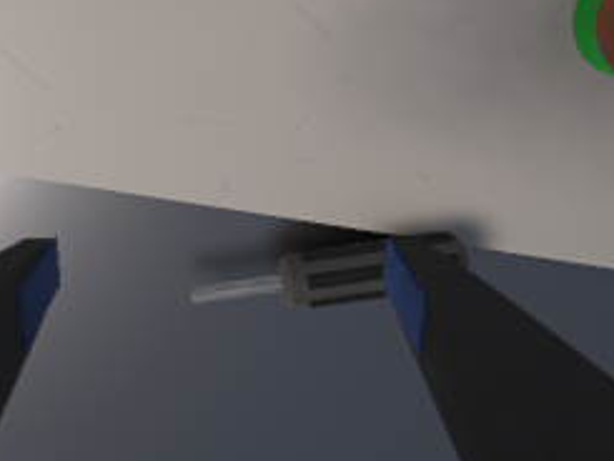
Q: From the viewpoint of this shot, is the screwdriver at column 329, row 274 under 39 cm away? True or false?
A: True
